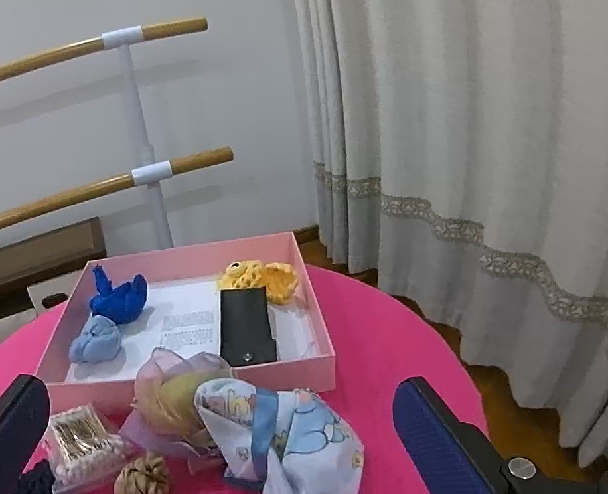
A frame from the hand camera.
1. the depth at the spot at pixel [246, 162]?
Estimated at 74.0 inches.
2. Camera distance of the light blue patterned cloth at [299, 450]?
Somewhere near 9.9 inches.
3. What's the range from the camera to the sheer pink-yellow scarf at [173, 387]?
Looks like 11.4 inches.
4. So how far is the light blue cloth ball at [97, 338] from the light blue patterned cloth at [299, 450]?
My estimate is 10.6 inches.
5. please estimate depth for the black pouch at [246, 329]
Close to 16.4 inches.
